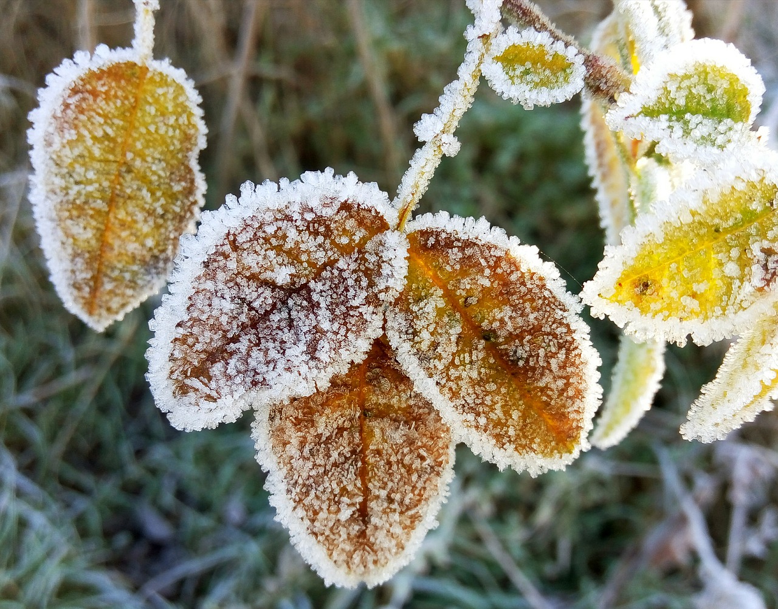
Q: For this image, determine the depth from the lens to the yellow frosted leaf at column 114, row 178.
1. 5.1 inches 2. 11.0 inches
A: 1.
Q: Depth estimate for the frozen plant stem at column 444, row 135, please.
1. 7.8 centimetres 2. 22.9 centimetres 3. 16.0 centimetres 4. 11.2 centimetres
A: 4.
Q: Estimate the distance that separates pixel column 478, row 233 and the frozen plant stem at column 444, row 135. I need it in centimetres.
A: 1.3 centimetres
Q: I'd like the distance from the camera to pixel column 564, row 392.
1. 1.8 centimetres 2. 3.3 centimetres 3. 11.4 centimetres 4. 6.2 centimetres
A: 3.
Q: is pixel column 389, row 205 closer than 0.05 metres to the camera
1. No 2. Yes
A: 1.
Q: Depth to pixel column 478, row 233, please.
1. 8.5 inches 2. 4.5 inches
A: 2.
